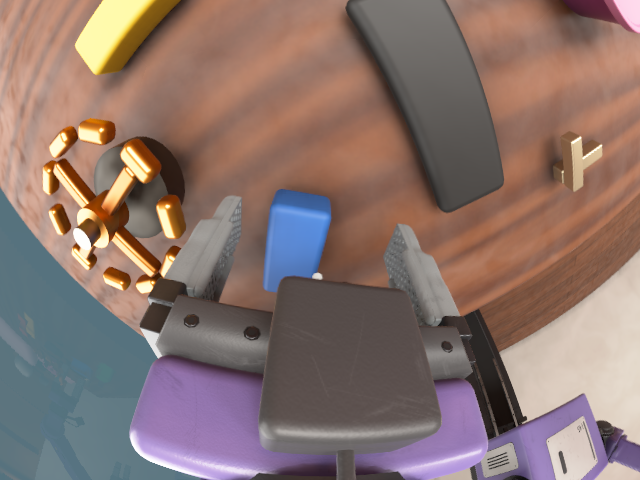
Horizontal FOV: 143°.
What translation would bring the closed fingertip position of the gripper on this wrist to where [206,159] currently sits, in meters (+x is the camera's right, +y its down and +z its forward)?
(-0.079, -0.050, 0.007)

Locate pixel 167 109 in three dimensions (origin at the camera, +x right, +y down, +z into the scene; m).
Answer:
(-0.106, -0.091, 0.141)

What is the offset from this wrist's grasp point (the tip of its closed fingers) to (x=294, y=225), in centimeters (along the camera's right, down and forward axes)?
(-1.5, -0.2, 0.4)

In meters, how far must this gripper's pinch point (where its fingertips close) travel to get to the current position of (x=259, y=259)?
0.08

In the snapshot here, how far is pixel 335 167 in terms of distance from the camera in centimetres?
17.0

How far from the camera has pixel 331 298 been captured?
0.05m

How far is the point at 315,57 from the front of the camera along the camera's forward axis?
12.7cm

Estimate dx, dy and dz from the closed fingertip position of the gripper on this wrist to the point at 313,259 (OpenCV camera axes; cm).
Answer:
(-0.3, 2.1, 2.0)

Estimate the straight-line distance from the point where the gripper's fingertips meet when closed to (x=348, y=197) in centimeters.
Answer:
4.1

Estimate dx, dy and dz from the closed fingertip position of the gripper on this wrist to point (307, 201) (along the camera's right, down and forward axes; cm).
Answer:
(-0.7, -1.8, 0.9)

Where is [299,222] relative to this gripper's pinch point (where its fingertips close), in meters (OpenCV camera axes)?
(-0.011, -0.004, 0.003)

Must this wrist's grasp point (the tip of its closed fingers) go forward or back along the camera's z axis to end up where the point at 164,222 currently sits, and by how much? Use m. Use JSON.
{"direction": "back", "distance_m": 0.052}

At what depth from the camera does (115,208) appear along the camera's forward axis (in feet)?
0.34

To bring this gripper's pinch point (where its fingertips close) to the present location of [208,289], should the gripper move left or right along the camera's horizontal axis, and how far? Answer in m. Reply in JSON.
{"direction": "left", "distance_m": 0.047}

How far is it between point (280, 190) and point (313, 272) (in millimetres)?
63

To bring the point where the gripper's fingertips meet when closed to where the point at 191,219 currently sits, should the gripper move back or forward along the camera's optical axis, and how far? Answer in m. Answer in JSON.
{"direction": "forward", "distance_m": 0.036}

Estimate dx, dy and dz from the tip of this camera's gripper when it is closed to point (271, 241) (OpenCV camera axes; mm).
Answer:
(-31, 8, 12)

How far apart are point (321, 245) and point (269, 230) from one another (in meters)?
0.04

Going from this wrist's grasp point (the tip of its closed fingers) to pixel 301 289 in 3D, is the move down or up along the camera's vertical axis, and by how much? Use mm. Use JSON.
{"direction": "down", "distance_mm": 17}

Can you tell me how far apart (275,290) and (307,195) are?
0.08 meters
